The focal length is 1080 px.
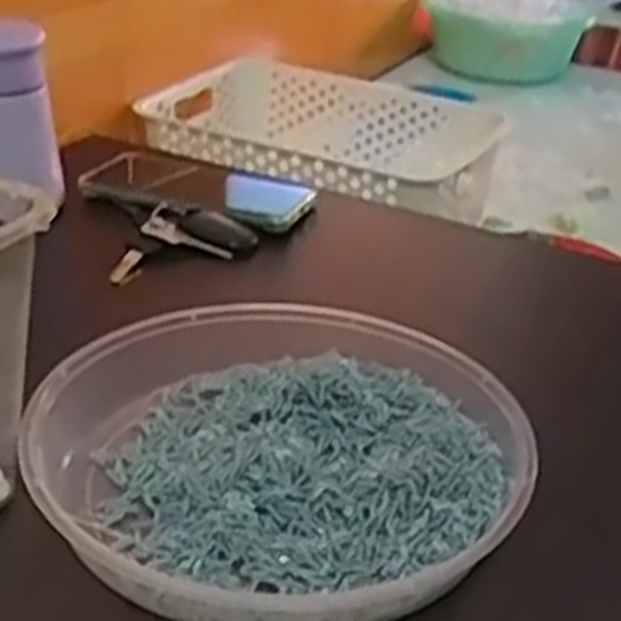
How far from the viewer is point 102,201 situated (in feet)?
2.71

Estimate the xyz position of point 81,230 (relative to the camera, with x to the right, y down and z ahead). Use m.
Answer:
(-0.173, -0.060, 0.838)

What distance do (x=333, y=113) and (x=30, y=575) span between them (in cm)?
76.6

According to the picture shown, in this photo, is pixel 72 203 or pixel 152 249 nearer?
pixel 152 249

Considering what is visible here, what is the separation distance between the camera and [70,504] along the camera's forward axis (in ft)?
1.64

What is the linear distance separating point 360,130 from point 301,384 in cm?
62.6

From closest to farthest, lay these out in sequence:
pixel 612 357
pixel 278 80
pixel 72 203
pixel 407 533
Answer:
pixel 407 533 < pixel 612 357 < pixel 72 203 < pixel 278 80

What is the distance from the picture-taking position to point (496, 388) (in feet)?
1.79

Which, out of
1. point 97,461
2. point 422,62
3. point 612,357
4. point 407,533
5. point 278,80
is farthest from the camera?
point 422,62

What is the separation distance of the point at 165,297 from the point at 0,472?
273 millimetres

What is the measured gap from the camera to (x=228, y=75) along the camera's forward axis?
1.13 meters

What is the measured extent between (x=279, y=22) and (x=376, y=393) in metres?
1.23

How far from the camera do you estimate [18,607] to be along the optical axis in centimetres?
46.3

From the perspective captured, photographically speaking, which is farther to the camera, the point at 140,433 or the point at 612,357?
the point at 612,357

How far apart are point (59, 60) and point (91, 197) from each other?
236 mm

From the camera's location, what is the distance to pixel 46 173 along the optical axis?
794 millimetres

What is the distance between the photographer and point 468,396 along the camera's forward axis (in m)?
0.56

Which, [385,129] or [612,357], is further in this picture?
[385,129]

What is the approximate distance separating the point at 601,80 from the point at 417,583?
1.35m

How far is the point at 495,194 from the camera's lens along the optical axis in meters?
1.10

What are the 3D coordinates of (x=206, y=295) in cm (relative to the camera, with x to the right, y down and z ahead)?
(-7.2, -1.0, 75.8)

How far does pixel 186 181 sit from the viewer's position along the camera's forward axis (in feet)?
2.98

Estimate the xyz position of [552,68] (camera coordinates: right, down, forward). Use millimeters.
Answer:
(345, -344, 1557)
